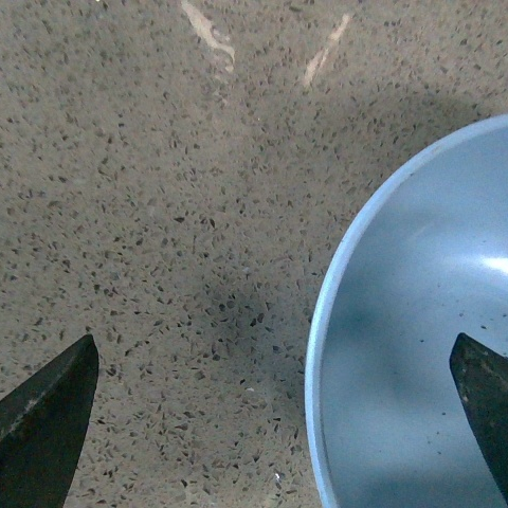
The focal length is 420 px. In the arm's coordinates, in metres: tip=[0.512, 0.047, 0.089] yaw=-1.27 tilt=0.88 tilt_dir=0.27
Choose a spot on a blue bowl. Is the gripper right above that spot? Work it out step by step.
Blue bowl: pixel (457, 248)
Spot straight below the gripper: (250, 367)
Gap right in the image ≈ 0.071 m
Gap up in the image ≈ 0.040 m
Image right, in the arm's axes = (cos(yaw), sin(yaw)) = (cos(-1.27), sin(-1.27)) = (0.296, -0.955)
Image up, in the arm's axes = (-sin(yaw), cos(yaw)) = (0.955, 0.296)
Move = gap right · image right + gap up · image up = 0.071 · (0.296, -0.955) + 0.040 · (0.955, 0.296) = (0.059, -0.056) m
New position = tip + move = (0.512, 0.047) + (0.059, -0.056) = (0.571, -0.009) m
Length of the move = √(0.059² + (-0.056)²) = 0.081 m
Lined up (within 0.02 m)? 0.081 ≥ 0.02, so no
